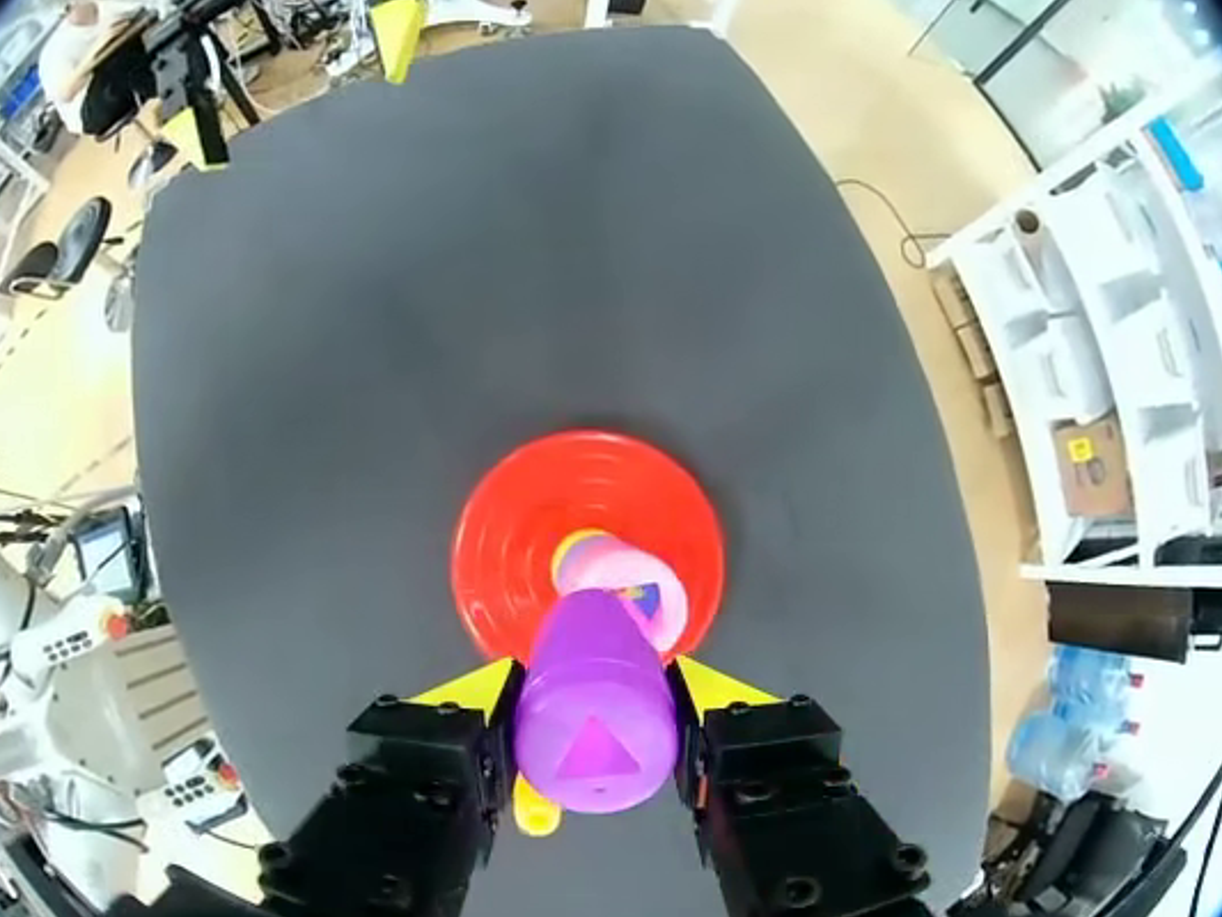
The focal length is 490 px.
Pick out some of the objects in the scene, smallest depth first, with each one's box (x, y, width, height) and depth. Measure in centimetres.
- yellow plastic object: [514, 773, 48, 64], 24.0 cm
- red plate: [452, 431, 272, 232], 28.2 cm
- cardboard box: [981, 383, 35, 55], 106.7 cm
- cardboard box: [956, 323, 39, 58], 109.5 cm
- cardboard box: [931, 268, 48, 62], 112.8 cm

